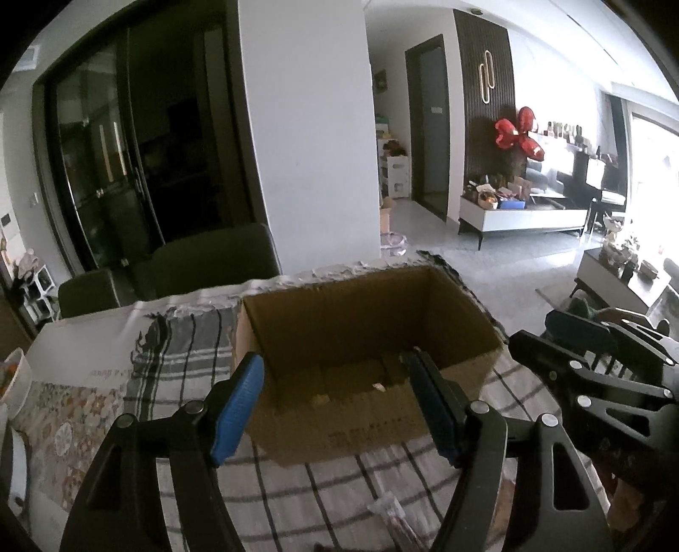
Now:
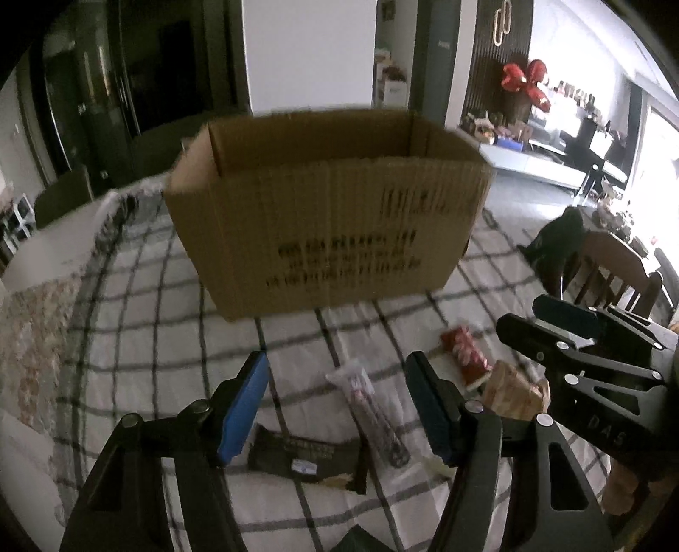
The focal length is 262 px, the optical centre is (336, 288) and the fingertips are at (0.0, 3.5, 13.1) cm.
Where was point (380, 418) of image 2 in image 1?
[410, 533]
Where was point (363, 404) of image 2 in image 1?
[397, 526]
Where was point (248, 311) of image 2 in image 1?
[299, 458]
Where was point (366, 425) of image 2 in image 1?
[399, 538]
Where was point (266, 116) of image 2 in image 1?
[296, 288]
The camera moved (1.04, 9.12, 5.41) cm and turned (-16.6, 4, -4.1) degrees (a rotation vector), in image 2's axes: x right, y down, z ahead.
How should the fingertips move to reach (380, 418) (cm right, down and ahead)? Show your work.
In image 1: (410, 533)
Lens distortion: too large to triangulate
Depth ~ 17.7 cm
Right of the camera ~ 3.3 cm
Down from the camera ~ 9.7 cm
Offset = (right, down, depth) - fingertips = (3.3, 9.7, 17.7) - (0.0, 3.5, 13.1) = (3.3, 6.2, 4.6) cm
Between the fingers? no
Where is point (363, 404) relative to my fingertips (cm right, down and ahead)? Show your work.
In image 1: (397, 526)
Lens distortion: too large to triangulate
Depth ~ 18.3 cm
Right of the camera ~ 2.1 cm
Down from the camera ~ 8.8 cm
Offset = (right, down, depth) - fingertips = (2.1, 8.8, 18.3) - (0.0, 3.5, 13.1) = (2.1, 5.3, 5.2) cm
Between the fingers? no
